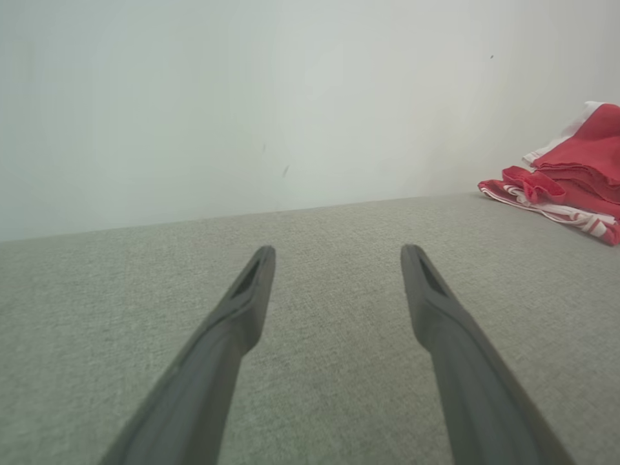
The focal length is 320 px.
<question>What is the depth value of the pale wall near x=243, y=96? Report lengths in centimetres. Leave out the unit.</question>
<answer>42.4</answer>
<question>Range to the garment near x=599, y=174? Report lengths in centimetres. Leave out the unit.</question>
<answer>31.6</answer>
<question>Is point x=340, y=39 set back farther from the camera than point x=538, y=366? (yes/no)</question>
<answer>yes</answer>
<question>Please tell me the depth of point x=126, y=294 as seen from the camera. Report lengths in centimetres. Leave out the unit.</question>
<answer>17.7</answer>
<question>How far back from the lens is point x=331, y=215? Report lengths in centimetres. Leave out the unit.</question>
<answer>32.3</answer>
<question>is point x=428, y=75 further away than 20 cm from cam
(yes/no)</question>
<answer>yes</answer>
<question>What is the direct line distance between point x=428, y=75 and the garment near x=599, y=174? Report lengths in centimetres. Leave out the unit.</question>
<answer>31.4</answer>
